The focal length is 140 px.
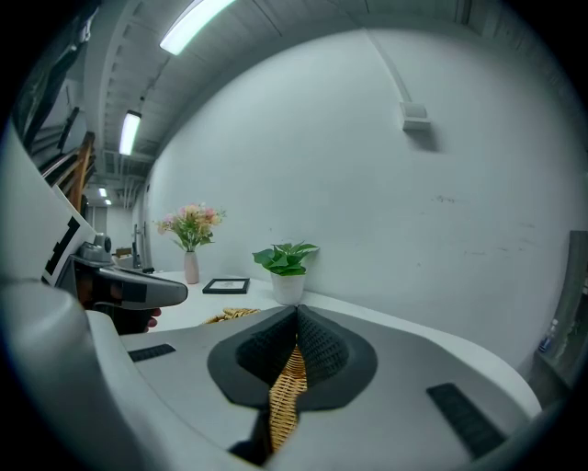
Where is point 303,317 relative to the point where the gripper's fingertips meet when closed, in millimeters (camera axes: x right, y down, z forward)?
(11, 8, -9)

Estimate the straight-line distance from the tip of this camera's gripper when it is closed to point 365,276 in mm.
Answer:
371

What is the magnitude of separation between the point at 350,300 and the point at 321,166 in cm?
46.0

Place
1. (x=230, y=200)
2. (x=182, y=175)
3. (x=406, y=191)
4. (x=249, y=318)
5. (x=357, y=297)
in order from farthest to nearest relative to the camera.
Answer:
(x=182, y=175), (x=230, y=200), (x=357, y=297), (x=406, y=191), (x=249, y=318)

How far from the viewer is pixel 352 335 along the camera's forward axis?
64 millimetres

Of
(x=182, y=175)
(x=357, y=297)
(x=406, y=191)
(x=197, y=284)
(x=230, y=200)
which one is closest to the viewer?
(x=406, y=191)

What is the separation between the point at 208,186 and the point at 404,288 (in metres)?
1.060

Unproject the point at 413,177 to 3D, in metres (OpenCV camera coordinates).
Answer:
(0.347, -0.182, 0.327)

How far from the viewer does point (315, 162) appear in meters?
0.455

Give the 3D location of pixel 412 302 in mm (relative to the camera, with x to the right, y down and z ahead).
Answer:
(352, 200, 337)

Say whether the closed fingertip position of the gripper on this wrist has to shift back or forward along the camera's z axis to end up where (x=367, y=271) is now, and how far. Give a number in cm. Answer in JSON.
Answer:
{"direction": "forward", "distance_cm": 29.2}

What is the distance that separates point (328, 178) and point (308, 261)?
0.294 m

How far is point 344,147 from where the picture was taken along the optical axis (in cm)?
41.0

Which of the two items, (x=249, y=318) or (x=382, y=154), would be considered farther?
(x=382, y=154)

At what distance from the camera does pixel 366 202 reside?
39.4 centimetres

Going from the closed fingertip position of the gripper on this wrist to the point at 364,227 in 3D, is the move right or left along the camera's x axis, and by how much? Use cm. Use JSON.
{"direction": "right", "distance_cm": 20.8}

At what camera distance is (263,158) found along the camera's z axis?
1.798 ft

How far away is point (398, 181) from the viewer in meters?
0.349

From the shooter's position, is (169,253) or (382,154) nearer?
(382,154)

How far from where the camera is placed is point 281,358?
8.3cm

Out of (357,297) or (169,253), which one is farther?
(169,253)

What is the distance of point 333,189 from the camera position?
0.433 metres

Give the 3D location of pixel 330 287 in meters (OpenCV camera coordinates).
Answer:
(0.108, 0.168, 0.448)

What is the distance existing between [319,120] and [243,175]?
1.343 feet

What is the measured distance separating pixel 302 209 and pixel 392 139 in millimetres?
387

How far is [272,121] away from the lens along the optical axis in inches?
20.62

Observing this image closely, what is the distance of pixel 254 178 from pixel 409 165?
1.929ft
